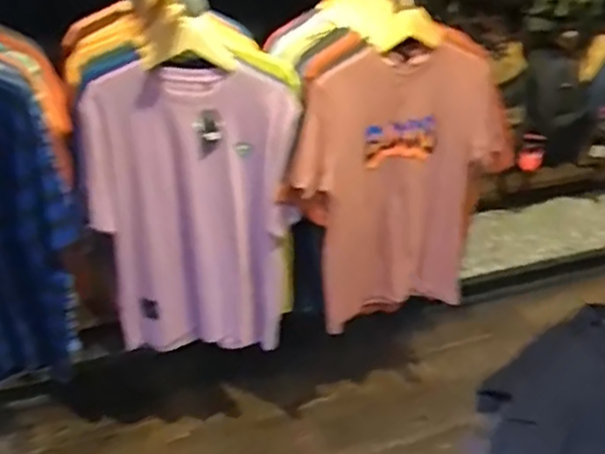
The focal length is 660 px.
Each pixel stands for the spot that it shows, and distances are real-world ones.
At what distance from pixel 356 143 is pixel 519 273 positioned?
1182 millimetres

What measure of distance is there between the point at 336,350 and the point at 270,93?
101.4 centimetres

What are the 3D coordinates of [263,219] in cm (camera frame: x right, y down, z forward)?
(-9.2, -1.7, 155.3)

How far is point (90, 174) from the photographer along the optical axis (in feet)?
5.023

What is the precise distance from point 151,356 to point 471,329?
1.070 meters

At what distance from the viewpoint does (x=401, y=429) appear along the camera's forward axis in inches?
74.25

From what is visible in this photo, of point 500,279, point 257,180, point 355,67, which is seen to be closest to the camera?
point 355,67

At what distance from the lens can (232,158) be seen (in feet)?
4.866

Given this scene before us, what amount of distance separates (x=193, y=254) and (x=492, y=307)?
1.168 metres

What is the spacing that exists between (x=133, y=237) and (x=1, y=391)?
816 millimetres

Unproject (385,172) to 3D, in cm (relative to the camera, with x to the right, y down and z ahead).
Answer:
(19.7, -12.9, 155.4)

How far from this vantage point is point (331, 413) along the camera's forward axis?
1.966 m

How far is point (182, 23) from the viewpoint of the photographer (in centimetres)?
134.3

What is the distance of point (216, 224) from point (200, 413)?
2.291 ft

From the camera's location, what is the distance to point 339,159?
1.496 metres

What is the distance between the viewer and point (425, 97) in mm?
1480

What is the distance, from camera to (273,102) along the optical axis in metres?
1.396

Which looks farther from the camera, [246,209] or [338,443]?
[338,443]

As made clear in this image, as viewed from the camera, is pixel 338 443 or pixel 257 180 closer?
pixel 257 180

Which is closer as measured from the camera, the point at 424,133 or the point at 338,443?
the point at 424,133

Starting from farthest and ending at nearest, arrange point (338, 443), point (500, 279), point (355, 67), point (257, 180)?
1. point (500, 279)
2. point (338, 443)
3. point (257, 180)
4. point (355, 67)

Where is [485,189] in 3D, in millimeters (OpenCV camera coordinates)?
(703, -143, 2508)

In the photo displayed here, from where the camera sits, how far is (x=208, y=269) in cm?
167.4
